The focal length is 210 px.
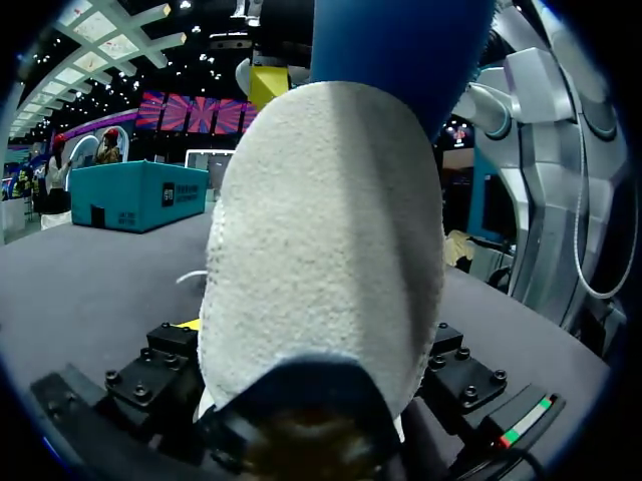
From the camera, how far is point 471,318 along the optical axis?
17.3cm

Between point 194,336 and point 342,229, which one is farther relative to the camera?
point 194,336

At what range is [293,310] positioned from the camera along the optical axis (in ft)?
0.14

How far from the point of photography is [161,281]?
17.9 cm

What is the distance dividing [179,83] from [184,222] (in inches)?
234.90

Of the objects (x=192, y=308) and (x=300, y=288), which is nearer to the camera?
(x=300, y=288)

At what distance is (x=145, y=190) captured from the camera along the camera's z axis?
0.31m

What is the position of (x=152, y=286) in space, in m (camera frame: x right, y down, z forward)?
(-0.162, 0.046, 0.165)

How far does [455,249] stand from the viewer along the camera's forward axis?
2053mm

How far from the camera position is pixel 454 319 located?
17.3cm

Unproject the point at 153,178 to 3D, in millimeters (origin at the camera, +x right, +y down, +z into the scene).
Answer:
(-327, -125, 332)

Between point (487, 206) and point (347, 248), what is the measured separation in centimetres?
148.6

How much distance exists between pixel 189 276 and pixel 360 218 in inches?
8.81

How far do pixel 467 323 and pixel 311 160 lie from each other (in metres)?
0.22

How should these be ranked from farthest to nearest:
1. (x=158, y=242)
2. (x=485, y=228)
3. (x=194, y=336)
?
(x=485, y=228), (x=158, y=242), (x=194, y=336)

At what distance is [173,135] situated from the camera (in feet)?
12.96

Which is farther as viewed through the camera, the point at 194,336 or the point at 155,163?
the point at 155,163

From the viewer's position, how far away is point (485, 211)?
104.4cm

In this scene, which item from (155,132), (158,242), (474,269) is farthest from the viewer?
(155,132)

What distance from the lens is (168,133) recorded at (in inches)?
152.53

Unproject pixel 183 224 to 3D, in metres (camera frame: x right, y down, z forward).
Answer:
(-0.313, -0.036, 0.440)

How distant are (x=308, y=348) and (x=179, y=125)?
5.89m

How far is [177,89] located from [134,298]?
6218 mm
